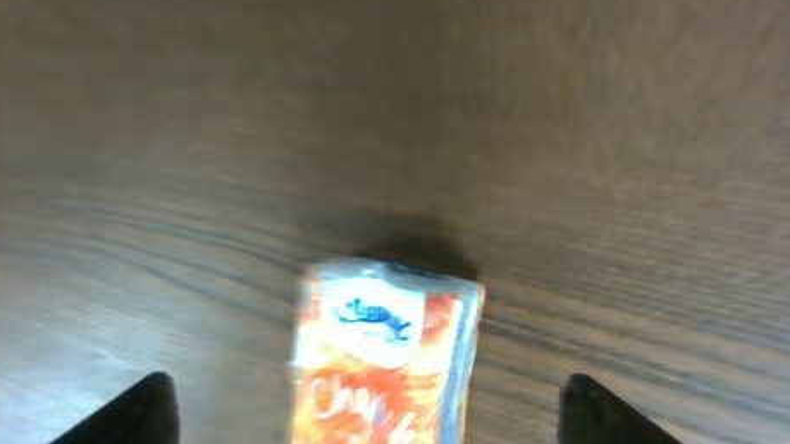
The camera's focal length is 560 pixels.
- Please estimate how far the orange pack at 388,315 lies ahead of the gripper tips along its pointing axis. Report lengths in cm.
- 6.3 cm.
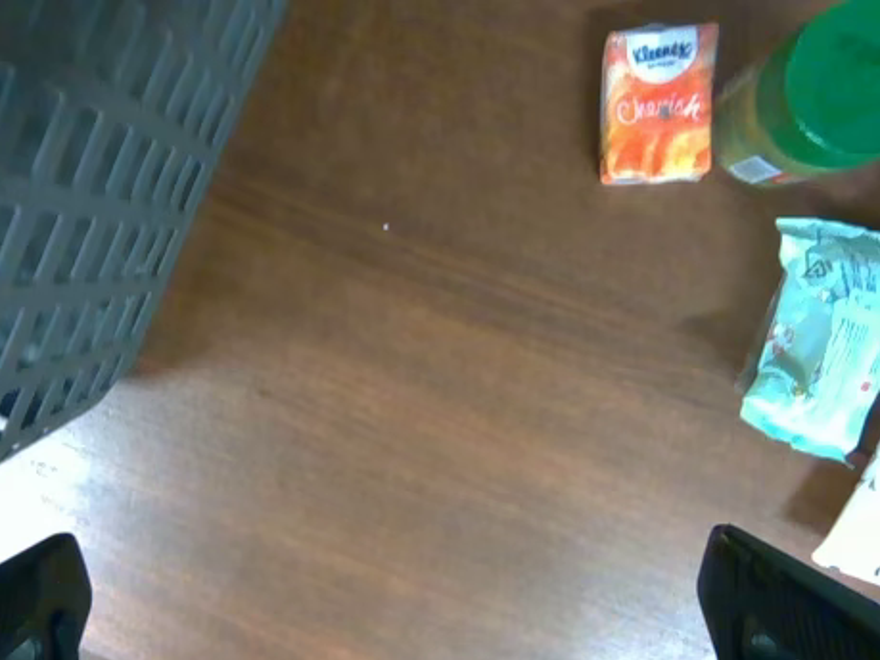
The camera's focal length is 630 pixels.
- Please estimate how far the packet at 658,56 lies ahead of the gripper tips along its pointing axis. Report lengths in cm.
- 27.7 cm.
